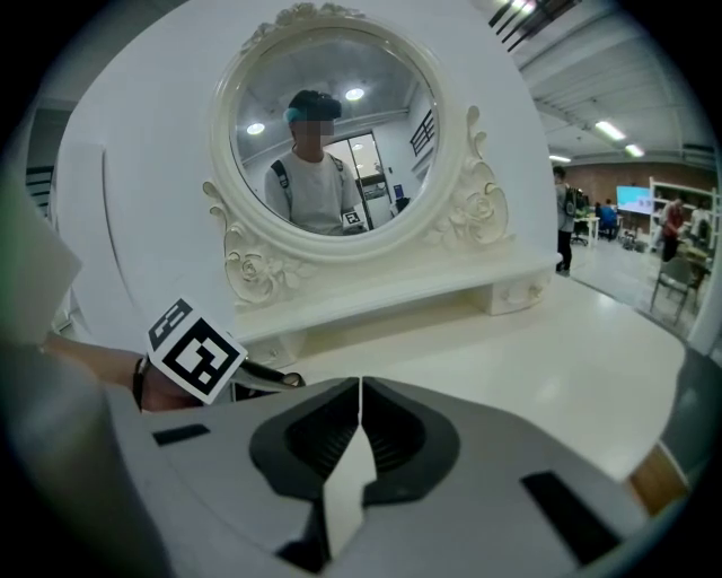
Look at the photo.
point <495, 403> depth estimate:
14.4 cm
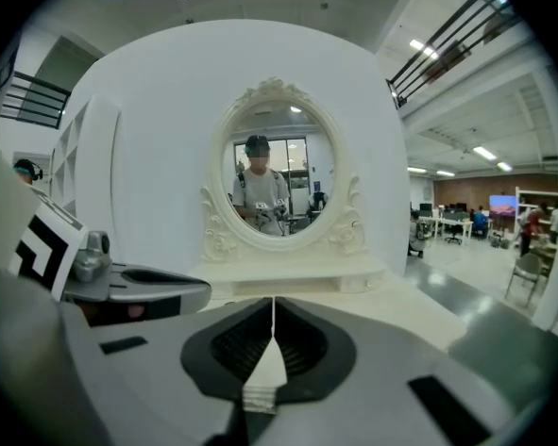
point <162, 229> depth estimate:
56.5 cm
